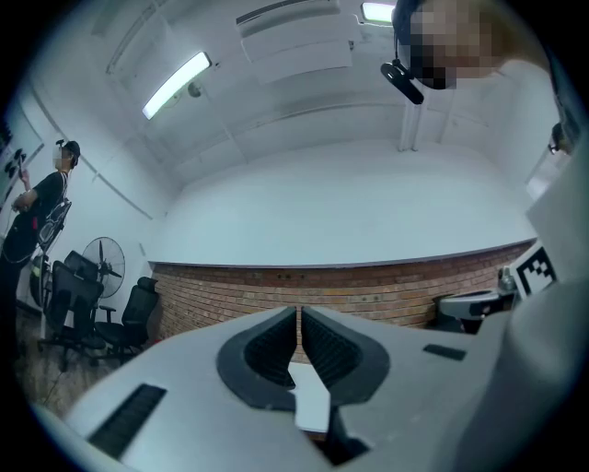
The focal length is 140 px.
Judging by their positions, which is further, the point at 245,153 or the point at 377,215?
the point at 245,153

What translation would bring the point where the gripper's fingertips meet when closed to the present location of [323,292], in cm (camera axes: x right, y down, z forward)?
(18.9, 35.3, 84.3)

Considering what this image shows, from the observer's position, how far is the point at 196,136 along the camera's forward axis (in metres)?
1.624

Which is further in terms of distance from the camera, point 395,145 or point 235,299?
point 395,145

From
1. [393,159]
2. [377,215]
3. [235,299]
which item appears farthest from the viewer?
[393,159]

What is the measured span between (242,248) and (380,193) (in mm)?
1298

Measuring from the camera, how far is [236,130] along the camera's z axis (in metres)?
1.571

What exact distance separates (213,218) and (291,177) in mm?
1027

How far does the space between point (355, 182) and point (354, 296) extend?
3.221ft

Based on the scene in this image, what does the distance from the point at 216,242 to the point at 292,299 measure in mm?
917

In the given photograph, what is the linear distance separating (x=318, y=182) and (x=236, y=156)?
4.741 ft

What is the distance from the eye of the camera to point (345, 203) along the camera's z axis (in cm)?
111.1

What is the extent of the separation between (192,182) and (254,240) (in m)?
2.289

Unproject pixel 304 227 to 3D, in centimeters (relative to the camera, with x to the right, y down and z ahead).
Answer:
(6.3, -7.5, 110.2)

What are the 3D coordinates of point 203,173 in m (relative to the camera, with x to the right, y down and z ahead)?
(-1.689, -1.151, 2.135)

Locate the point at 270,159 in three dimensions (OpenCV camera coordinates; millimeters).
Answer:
(-367, -1076, 1781)

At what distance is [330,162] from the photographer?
1426 millimetres

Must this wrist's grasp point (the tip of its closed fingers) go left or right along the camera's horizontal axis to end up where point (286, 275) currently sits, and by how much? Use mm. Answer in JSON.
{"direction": "left", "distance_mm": 85}

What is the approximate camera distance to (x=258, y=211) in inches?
52.16

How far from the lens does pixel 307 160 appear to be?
1.539 metres

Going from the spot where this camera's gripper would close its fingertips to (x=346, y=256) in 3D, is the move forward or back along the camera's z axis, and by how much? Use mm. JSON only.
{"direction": "forward", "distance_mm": 792}

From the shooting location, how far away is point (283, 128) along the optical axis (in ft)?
4.990

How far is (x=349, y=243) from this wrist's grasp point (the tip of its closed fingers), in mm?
906

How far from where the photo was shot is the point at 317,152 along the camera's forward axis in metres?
1.586

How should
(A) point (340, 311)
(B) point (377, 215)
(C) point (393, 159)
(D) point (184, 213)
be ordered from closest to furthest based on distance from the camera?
(A) point (340, 311)
(B) point (377, 215)
(C) point (393, 159)
(D) point (184, 213)

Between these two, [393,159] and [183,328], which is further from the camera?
[393,159]

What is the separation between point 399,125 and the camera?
1.241 metres
